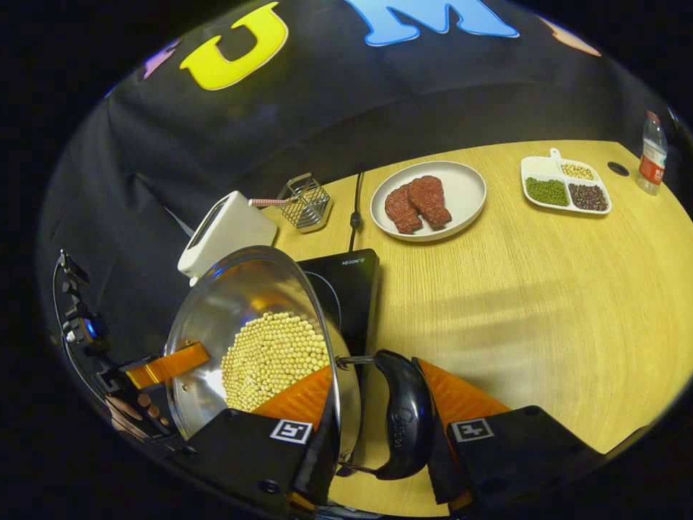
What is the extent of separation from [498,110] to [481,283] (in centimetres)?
44.5

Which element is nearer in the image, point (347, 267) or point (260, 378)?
point (260, 378)

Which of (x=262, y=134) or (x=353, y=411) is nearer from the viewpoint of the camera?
(x=353, y=411)

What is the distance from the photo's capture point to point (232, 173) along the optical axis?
0.620 m

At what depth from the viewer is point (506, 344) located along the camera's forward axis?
0.193 m

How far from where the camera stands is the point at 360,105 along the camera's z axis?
0.403 metres

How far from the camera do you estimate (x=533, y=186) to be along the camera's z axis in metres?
0.269

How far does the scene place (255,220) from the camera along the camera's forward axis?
1.663ft

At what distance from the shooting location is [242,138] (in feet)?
1.647

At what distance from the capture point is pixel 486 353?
0.200 meters

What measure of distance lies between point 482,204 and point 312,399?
334 mm

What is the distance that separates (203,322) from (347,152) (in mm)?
509

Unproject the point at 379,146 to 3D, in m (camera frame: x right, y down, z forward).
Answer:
(0.069, -0.309, 0.493)

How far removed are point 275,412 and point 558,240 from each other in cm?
36.2

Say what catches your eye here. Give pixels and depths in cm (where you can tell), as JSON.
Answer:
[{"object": "pot", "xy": [234, 303], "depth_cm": 24.0}, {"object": "black cable", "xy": [356, 214]}, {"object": "water bottle", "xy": [652, 152]}, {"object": "cooktop", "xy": [349, 289], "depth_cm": 28.3}, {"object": "wooden table", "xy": [530, 303], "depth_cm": 20.1}]

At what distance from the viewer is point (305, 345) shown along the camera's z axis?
0.185m

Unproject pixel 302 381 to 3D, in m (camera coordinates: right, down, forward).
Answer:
(-0.027, 0.075, 0.110)

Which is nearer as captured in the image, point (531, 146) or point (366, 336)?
point (366, 336)
